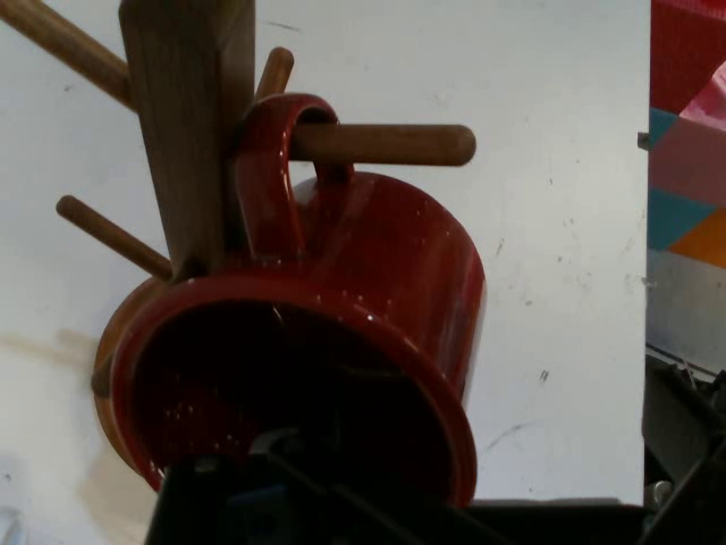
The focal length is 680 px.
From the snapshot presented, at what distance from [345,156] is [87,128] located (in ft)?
1.248

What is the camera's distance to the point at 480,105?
0.542m

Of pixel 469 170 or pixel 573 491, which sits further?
pixel 469 170

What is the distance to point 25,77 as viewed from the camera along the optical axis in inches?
19.51

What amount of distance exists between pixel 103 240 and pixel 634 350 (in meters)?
0.360

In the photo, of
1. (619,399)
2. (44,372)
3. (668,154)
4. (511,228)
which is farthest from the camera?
(668,154)

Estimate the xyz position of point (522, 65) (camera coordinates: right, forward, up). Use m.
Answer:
(0.129, 0.563, 0.168)

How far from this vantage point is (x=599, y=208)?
0.519 meters

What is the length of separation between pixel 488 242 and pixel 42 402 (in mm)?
309

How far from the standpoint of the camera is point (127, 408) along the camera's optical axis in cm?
18.6

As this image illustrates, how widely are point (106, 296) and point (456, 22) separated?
353mm

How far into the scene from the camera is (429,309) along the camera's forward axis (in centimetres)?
16.9

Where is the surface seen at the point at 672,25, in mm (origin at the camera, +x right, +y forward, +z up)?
(340, 763, 272)

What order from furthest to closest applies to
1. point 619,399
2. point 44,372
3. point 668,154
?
point 668,154, point 619,399, point 44,372

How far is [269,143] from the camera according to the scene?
6.47 inches

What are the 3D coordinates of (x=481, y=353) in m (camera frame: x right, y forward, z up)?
(0.079, 0.462, -0.055)

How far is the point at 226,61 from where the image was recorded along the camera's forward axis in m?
0.145

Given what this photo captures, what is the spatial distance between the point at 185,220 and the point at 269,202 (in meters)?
0.048

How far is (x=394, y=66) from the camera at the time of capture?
1.791 ft

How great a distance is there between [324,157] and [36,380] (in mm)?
324

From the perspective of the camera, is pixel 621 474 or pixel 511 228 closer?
pixel 621 474

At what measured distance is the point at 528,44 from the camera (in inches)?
22.51

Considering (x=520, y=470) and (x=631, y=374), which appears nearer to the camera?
(x=520, y=470)
